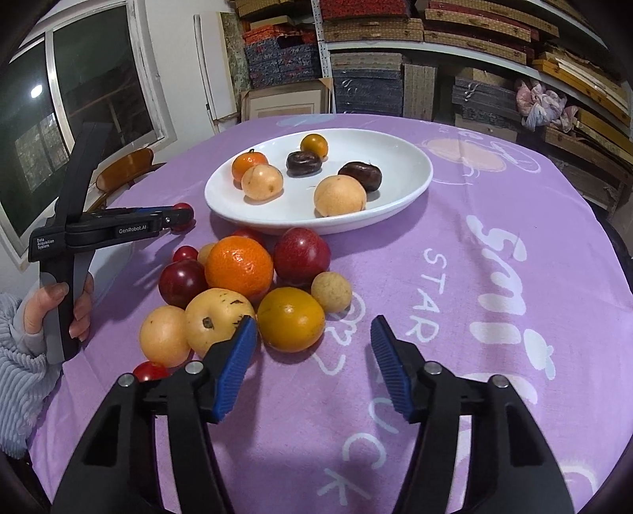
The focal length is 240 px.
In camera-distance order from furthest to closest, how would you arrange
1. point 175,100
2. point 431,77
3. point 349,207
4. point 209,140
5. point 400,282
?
point 175,100 > point 431,77 > point 209,140 > point 349,207 > point 400,282

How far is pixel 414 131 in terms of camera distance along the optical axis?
1.429 feet

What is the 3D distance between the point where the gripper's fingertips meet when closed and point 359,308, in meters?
0.043

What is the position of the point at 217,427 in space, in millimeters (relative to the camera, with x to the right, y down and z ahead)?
(-56, 97, 109)

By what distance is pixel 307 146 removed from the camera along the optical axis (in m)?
0.302

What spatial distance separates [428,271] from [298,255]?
0.101 m

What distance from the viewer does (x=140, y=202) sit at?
0.361 meters

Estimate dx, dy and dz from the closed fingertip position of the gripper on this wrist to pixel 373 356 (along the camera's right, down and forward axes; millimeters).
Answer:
(35, 21, 5)

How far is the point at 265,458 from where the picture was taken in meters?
0.096

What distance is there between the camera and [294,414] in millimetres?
114

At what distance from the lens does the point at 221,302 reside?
126 mm

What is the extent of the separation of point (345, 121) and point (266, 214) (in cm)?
42.2

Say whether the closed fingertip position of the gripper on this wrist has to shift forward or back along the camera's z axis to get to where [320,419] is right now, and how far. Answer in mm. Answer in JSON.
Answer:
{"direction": "back", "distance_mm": 19}

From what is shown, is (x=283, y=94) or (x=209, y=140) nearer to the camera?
(x=209, y=140)

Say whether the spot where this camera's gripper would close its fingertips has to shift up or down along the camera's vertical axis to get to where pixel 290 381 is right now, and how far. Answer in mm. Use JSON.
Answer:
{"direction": "down", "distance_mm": 34}

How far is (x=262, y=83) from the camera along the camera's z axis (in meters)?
1.332

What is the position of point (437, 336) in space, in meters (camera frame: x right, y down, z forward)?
(0.080, 0.048, 0.135)

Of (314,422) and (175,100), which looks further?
(175,100)

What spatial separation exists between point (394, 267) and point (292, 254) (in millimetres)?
81

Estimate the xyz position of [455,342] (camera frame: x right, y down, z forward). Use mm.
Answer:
(91, 52, 130)

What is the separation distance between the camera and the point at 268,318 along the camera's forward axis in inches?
5.01

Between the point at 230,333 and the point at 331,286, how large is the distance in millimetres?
65

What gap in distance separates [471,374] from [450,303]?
5.4 centimetres

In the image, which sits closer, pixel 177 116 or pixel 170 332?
pixel 170 332

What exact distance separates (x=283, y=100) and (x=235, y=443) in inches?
61.08

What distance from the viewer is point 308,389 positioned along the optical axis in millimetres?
124

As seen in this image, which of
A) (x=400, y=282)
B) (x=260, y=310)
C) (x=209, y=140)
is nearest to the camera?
(x=260, y=310)
